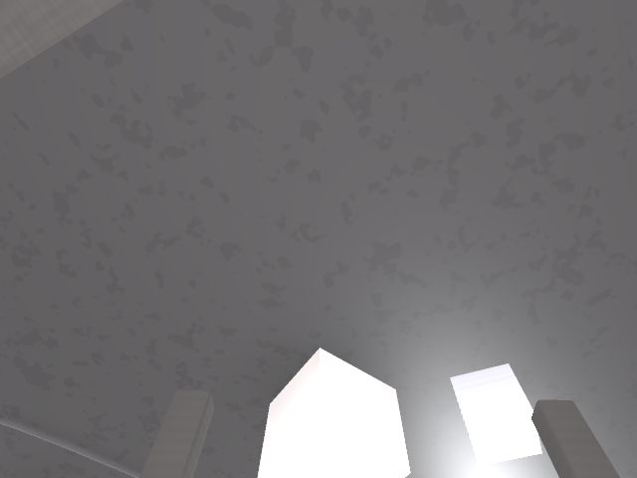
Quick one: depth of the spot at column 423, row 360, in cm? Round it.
20 centimeters
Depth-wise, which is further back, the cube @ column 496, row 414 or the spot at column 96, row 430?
the spot at column 96, row 430
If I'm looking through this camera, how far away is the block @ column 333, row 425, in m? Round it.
0.16 meters
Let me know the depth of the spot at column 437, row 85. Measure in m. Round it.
0.14 meters
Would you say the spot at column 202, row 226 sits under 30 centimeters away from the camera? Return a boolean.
true
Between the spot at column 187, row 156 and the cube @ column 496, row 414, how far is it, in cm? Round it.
16 centimeters
